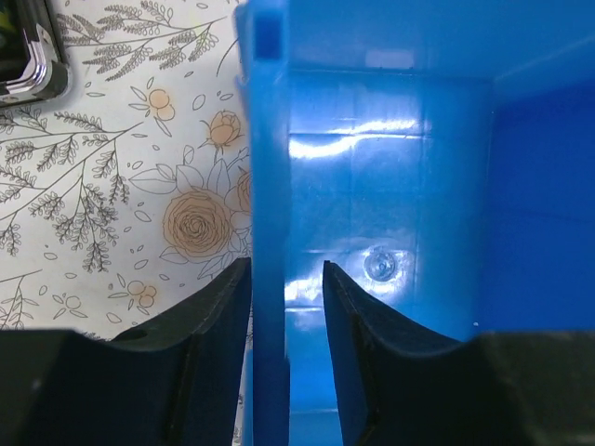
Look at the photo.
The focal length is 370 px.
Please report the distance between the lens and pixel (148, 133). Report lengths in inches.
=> Around 7.8 in.
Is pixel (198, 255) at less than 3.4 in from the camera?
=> No
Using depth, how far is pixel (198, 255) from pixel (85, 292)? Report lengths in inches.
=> Roughly 2.7 in in a straight line.
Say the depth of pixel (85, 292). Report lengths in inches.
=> 8.2 in or so.
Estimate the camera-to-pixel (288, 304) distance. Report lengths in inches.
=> About 8.5 in.
